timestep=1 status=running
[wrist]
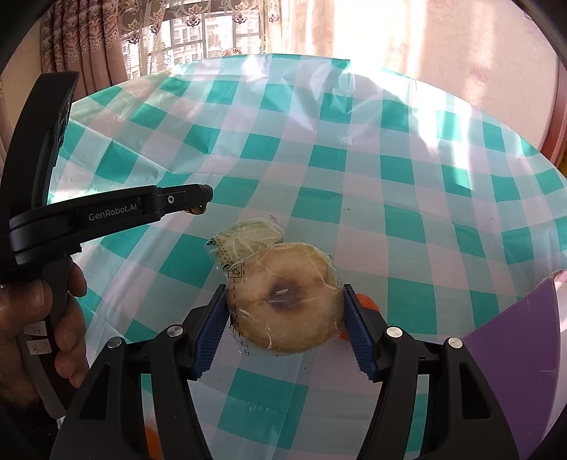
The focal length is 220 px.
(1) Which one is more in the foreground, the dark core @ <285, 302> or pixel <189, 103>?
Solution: The dark core @ <285, 302>.
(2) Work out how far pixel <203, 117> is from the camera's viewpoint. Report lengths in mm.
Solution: 347 mm.
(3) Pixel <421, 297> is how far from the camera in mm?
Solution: 177 mm.
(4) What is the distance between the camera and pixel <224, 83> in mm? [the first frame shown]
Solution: 342 mm.
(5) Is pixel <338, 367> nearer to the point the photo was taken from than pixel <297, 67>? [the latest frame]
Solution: Yes.
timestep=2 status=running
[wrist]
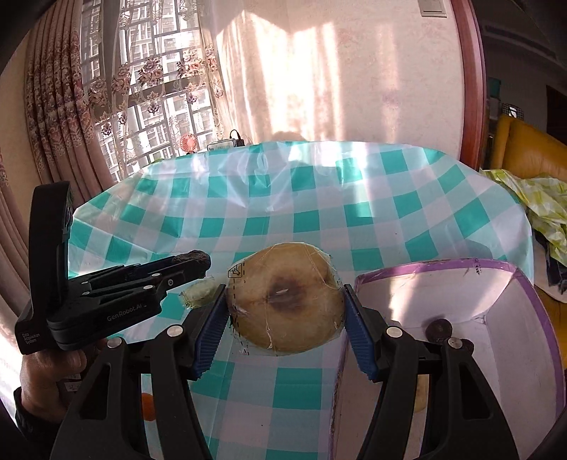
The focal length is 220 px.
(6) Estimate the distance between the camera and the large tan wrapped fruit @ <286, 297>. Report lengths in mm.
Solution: 106 mm.
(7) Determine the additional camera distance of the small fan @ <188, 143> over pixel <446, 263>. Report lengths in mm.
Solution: 658 mm.
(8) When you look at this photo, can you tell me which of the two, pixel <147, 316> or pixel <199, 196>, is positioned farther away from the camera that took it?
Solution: Pixel <199, 196>.
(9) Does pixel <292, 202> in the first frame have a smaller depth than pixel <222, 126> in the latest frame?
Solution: Yes.
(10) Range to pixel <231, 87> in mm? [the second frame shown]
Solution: 943 mm.
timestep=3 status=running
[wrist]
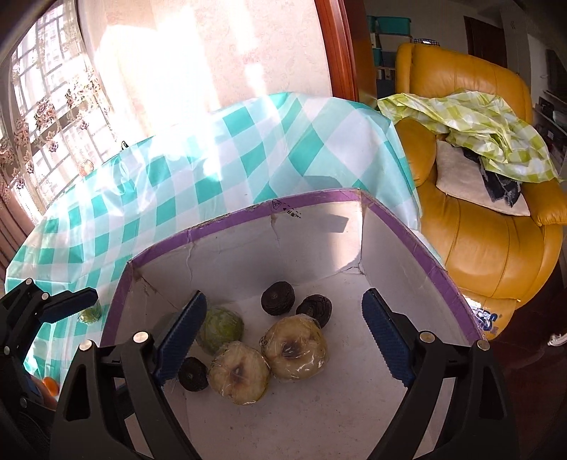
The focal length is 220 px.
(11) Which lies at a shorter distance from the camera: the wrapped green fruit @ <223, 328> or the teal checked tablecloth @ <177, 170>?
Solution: The wrapped green fruit.
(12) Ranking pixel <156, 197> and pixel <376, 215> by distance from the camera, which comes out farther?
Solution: Pixel <156, 197>.
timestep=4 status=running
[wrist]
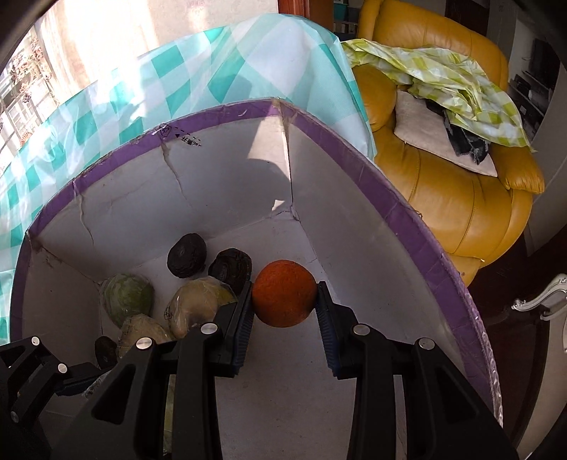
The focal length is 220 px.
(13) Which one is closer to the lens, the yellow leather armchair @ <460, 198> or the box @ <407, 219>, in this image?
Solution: The box.
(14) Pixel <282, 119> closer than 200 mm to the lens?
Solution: Yes.
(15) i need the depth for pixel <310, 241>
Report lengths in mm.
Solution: 187 mm.
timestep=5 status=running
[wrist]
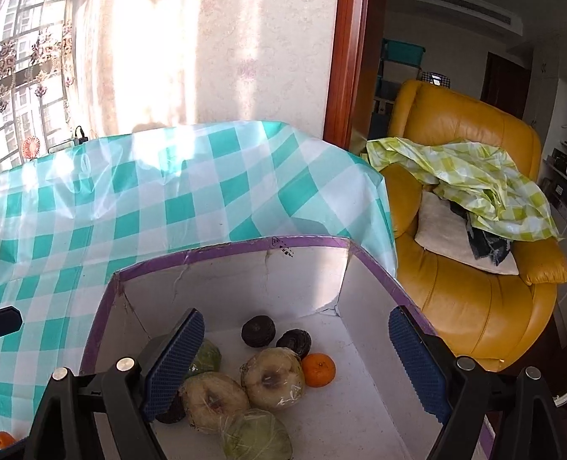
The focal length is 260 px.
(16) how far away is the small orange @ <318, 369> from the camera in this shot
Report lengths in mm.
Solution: 222 mm.
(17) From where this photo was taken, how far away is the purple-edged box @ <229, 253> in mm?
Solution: 244 mm.
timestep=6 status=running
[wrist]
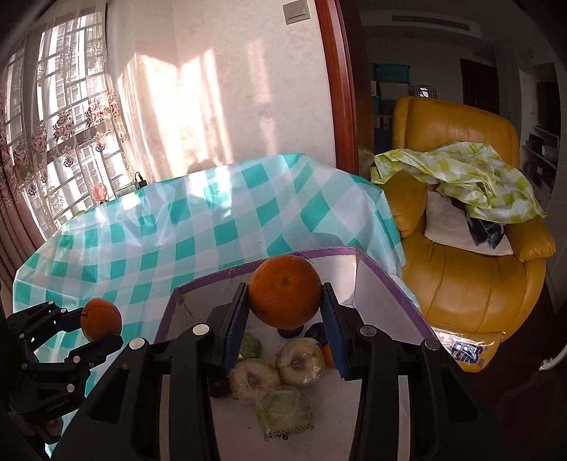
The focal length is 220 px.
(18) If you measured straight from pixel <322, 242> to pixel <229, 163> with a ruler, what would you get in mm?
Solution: 776 mm.
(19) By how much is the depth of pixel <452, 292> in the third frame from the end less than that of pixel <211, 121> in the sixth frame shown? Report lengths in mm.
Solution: 809 mm.
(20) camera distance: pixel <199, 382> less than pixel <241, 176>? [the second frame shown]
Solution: Yes.
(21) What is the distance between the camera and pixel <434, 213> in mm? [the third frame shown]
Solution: 557 mm.
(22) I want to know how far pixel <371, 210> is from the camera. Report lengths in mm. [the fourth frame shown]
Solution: 87 mm.
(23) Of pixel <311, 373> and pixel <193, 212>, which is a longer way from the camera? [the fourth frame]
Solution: Pixel <193, 212>.
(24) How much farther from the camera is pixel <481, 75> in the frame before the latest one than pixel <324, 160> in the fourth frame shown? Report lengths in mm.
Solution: 2636 mm.
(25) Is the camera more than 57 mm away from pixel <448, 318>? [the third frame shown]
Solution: Yes.
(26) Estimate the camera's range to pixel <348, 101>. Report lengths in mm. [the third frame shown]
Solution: 209 mm.
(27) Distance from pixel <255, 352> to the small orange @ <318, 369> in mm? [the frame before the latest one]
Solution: 76 mm.
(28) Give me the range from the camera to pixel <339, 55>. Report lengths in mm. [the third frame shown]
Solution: 391 mm.
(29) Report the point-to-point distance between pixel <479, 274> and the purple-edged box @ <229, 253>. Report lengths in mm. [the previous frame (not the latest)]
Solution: 814 mm.
